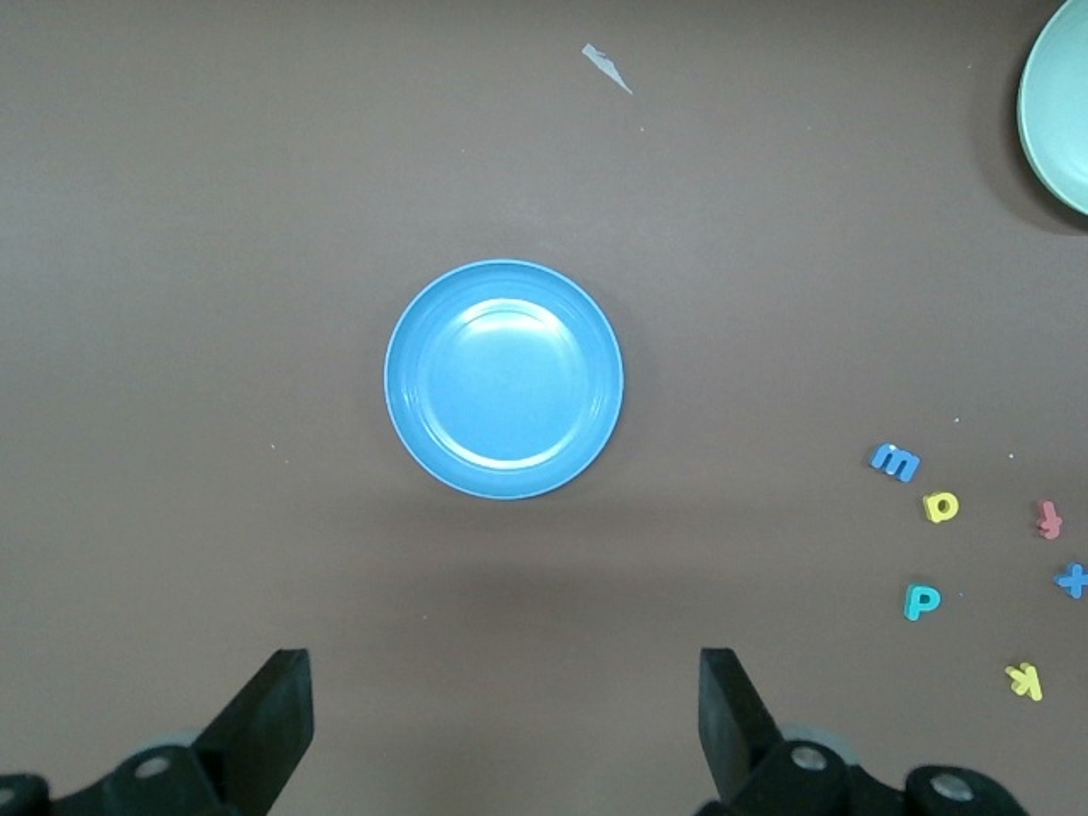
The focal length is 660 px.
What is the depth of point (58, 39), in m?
0.555
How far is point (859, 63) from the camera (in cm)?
53.6
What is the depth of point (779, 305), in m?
0.557
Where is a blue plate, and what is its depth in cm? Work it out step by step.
Location: (504, 366)
Edge pixels: (385, 379), (623, 379)
Size in pixels = 623 − 385 = 238 px
Actual size ≈ 19.8 cm
Depth = focal length × actual size / size in pixels = 660 × 19.8 / 238 = 54.9 cm
